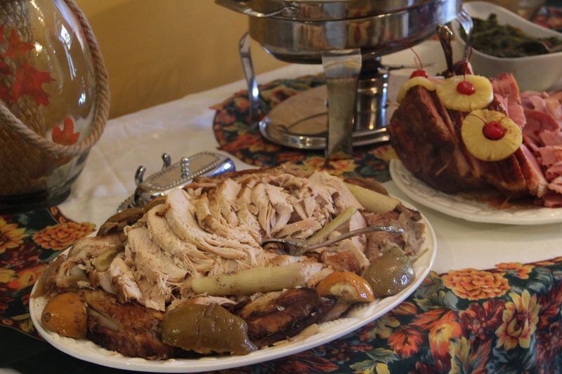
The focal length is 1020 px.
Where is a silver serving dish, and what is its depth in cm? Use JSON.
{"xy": [175, 176], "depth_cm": 143.7}
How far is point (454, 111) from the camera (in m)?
1.387
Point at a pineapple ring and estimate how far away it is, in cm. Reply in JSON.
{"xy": [485, 143], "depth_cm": 134.3}
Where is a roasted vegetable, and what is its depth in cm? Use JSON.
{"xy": [253, 281], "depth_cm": 112.8}
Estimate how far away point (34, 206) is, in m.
1.518
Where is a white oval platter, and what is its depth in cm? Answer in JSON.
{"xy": [254, 357], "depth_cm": 105.7}
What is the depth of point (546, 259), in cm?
129.8
